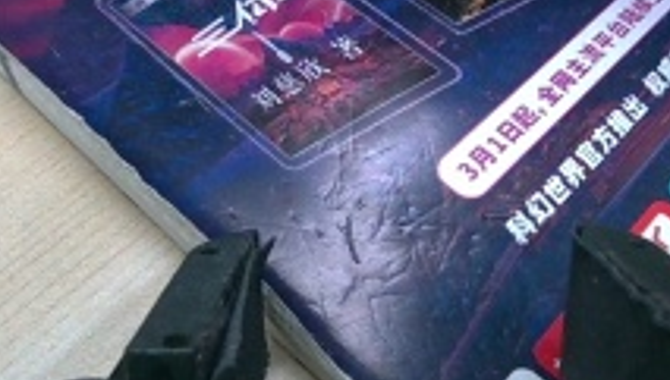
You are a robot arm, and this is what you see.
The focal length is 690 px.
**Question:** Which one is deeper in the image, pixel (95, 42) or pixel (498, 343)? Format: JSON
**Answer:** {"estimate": "pixel (95, 42)"}

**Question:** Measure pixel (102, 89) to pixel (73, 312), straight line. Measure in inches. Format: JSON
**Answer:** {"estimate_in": 1.5}

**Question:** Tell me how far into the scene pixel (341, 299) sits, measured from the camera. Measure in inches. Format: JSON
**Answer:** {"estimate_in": 3.8}

